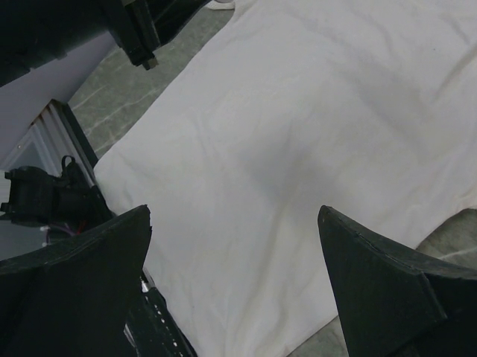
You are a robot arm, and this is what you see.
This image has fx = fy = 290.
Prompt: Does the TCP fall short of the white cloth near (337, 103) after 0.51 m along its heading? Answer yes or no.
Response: no

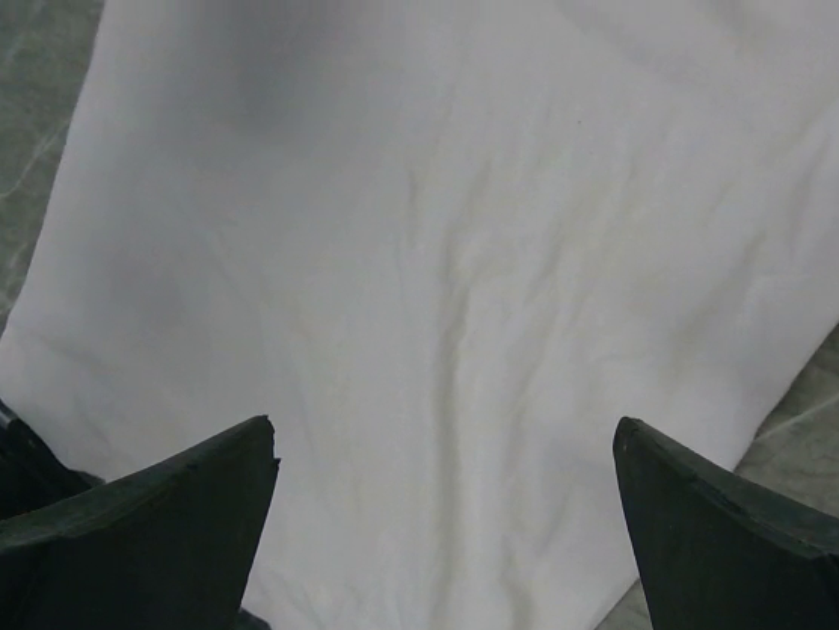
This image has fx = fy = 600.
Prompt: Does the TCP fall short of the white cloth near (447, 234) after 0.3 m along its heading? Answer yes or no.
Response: no

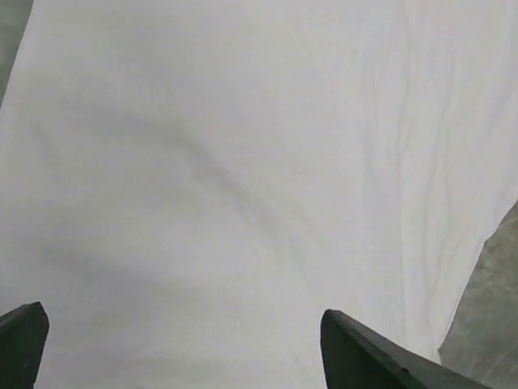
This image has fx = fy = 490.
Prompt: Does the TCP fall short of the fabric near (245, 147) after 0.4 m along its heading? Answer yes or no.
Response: no

